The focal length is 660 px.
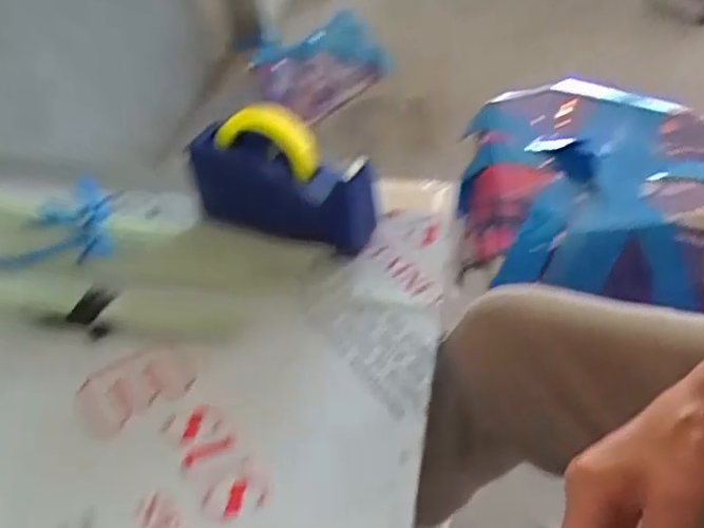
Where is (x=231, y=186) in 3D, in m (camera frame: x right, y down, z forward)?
(-0.129, -0.083, 0.709)

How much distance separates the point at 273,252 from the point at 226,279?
0.06m

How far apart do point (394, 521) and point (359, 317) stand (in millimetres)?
204

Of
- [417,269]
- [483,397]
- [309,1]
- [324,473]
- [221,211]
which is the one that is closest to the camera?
[324,473]

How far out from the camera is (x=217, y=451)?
54.9 cm

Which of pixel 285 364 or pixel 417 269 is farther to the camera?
pixel 417 269

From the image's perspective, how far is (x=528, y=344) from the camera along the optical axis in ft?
1.88

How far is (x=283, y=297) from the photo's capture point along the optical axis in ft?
2.15

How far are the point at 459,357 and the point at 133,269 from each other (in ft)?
1.15

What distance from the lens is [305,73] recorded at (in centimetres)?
200.8

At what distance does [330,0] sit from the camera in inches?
99.18

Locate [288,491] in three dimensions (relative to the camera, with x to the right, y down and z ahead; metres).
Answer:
(-0.050, 0.178, 0.517)

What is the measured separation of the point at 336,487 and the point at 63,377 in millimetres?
301

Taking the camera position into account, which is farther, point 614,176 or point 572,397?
point 614,176

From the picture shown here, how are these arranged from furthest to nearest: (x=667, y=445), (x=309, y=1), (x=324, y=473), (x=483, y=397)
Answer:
1. (x=309, y=1)
2. (x=483, y=397)
3. (x=324, y=473)
4. (x=667, y=445)

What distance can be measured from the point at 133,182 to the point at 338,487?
1.687 feet

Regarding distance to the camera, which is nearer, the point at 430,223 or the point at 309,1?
the point at 430,223

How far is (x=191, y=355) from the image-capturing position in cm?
62.5

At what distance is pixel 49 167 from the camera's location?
0.83 metres

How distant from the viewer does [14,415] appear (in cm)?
60.2

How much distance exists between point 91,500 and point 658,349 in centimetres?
47.6

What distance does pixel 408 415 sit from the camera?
0.56 m

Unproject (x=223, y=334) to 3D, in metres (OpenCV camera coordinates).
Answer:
(-0.123, 0.067, 0.632)
